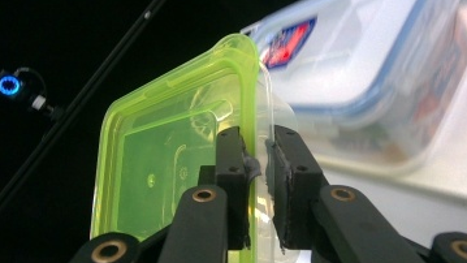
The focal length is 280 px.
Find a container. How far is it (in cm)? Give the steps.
Location: (366, 47)
Endpoints: (296, 113), (466, 28)
Size in the image = sqrt((466 - 296)^2 + (113 - 28)^2) = 190 px
Physical size: about 10.7 cm
Distance from the camera = focal length * physical size / size in the image = 280 * 10.7 / 190 = 15.8 cm
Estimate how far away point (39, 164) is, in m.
0.998
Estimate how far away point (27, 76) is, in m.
0.974
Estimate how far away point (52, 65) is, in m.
1.002
